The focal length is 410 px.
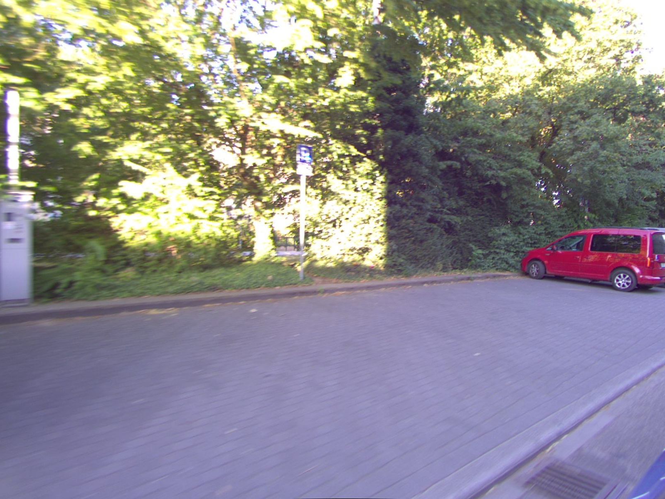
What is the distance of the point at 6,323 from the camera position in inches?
226

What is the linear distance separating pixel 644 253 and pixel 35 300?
567 inches

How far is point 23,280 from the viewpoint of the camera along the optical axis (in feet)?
24.6

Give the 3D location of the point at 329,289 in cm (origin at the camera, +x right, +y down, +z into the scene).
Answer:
(-7, 85, 929)

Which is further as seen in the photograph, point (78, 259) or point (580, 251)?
point (580, 251)

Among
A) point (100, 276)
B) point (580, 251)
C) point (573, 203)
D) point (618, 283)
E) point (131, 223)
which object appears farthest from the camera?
point (573, 203)

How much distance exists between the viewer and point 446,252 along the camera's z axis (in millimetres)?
13533

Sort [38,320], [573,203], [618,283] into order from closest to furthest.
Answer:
[38,320], [618,283], [573,203]

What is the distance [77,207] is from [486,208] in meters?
12.5

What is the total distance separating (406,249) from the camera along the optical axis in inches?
482

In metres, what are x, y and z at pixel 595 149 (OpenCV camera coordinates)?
(8.87, -3.22, 13.57)

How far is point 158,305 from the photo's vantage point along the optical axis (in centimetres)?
705

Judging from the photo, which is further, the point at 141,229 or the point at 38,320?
the point at 141,229

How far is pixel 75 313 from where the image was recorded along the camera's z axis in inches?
249

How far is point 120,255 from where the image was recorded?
8.45 meters

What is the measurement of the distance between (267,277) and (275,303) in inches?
61.9

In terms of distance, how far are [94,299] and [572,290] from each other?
11.2 metres

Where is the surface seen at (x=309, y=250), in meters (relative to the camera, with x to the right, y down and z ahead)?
(-0.67, 0.04, 12.38)

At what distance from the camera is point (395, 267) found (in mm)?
11909

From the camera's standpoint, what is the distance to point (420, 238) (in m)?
12.7

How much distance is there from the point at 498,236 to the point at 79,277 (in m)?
13.2

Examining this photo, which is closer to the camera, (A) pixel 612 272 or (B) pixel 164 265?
(B) pixel 164 265

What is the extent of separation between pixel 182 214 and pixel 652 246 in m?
12.4
